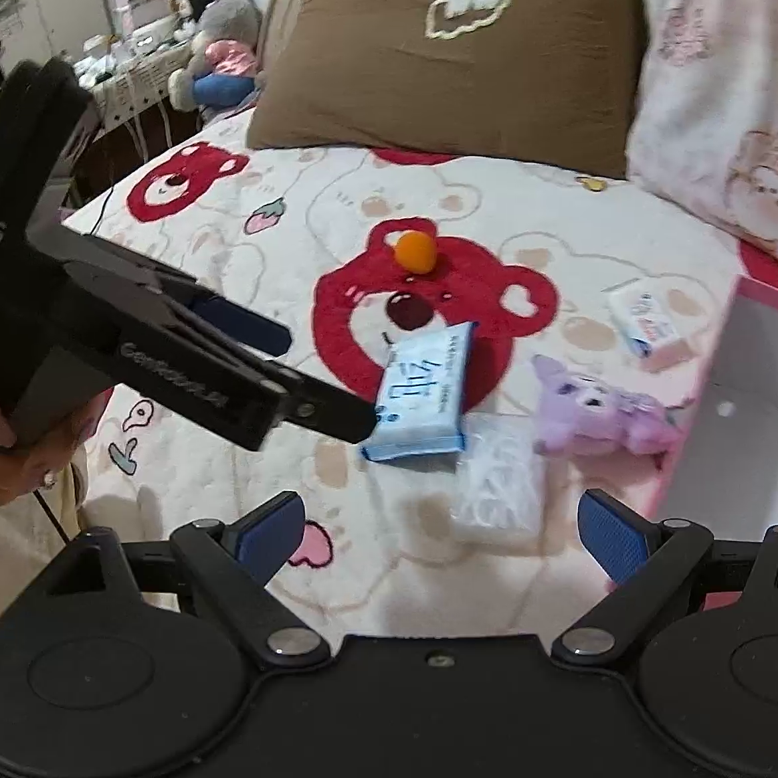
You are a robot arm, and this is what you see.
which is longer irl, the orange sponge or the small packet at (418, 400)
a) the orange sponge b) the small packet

b

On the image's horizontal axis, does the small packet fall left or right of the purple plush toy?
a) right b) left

b

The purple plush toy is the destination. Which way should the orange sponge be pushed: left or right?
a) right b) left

a

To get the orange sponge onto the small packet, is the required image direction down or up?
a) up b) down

b

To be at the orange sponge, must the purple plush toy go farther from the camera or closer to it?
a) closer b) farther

b

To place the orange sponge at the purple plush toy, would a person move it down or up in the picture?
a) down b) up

a

